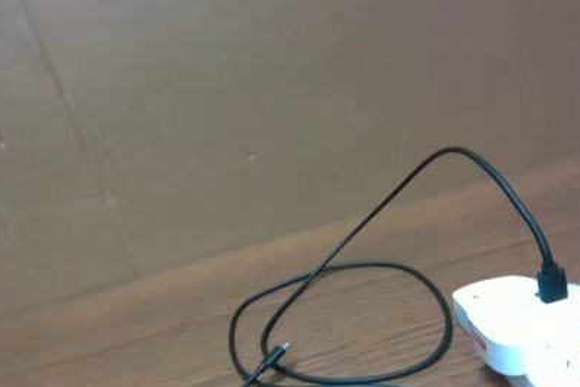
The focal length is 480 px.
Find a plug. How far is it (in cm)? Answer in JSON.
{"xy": [551, 277], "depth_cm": 27.3}
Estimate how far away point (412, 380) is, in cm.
33.9
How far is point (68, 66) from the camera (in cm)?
55.4
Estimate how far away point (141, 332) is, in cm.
52.2
